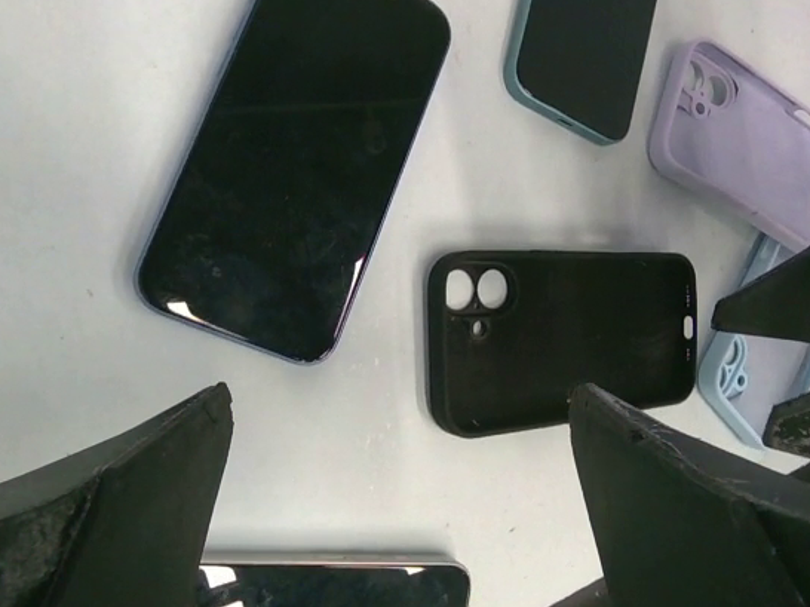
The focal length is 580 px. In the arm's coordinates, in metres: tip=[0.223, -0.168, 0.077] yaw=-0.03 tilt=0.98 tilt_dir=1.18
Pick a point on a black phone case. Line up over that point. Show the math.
Black phone case: at (585, 316)
Going straight down, the gripper lands at: (310, 370)
Offset right in the picture ≈ 0.130 m
Offset up in the picture ≈ 0.019 m
Picture right, in the arm's axes = (cos(yaw), sin(yaw)) = (cos(-0.03), sin(-0.03)) = (1.000, -0.030)
Picture up, in the arm's axes = (-sin(yaw), cos(yaw)) = (0.030, 1.000)
Move = offset right · picture right + offset up · picture up = 0.130 · (1.000, -0.030) + 0.019 · (0.030, 1.000) = (0.131, 0.015) m
Target = tip + move = (0.223, -0.168) + (0.131, 0.015) = (0.354, -0.153) m
Distance to move = √(0.131² + 0.015²) = 0.132 m
Lined up before the move (within 0.02 m)? 0.132 ≥ 0.02, so no
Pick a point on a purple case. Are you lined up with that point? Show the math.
Purple case: at (733, 138)
Going straight down, the gripper lands at: (310, 370)
Offset right in the picture ≈ 0.235 m
Offset up in the picture ≈ 0.115 m
Picture right, in the arm's axes = (cos(yaw), sin(yaw)) = (cos(-0.03), sin(-0.03)) = (1.000, -0.030)
Picture up, in the arm's axes = (-sin(yaw), cos(yaw)) = (0.030, 1.000)
Move = offset right · picture right + offset up · picture up = 0.235 · (1.000, -0.030) + 0.115 · (0.030, 1.000) = (0.238, 0.108) m
Target = tip + move = (0.223, -0.168) + (0.238, 0.108) = (0.461, -0.060) m
Distance to move = √(0.238² + 0.108²) = 0.261 m
Lined up (within 0.02 m)? 0.261 ≥ 0.02, so no
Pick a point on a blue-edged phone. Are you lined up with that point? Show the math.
Blue-edged phone: at (585, 12)
Going straight down, the gripper lands at: (310, 370)
Offset right in the picture ≈ 0.127 m
Offset up in the picture ≈ 0.158 m
Picture right, in the arm's axes = (cos(yaw), sin(yaw)) = (cos(-0.03), sin(-0.03)) = (1.000, -0.030)
Picture up, in the arm's axes = (-sin(yaw), cos(yaw)) = (0.030, 1.000)
Move = offset right · picture right + offset up · picture up = 0.127 · (1.000, -0.030) + 0.158 · (0.030, 1.000) = (0.132, 0.154) m
Target = tip + move = (0.223, -0.168) + (0.132, 0.154) = (0.355, -0.014) m
Distance to move = √(0.132² + 0.154²) = 0.203 m
Lined up (within 0.02 m)? 0.203 ≥ 0.02, so no
